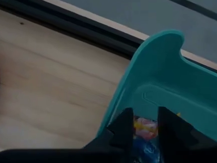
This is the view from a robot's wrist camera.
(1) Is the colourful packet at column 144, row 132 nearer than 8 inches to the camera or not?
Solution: yes
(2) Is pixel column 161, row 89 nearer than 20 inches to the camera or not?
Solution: yes
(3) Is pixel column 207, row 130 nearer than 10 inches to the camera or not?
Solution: yes
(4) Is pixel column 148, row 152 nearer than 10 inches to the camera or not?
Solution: yes
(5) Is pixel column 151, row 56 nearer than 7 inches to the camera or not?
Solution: yes
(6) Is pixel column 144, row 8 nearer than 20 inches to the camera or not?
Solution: no
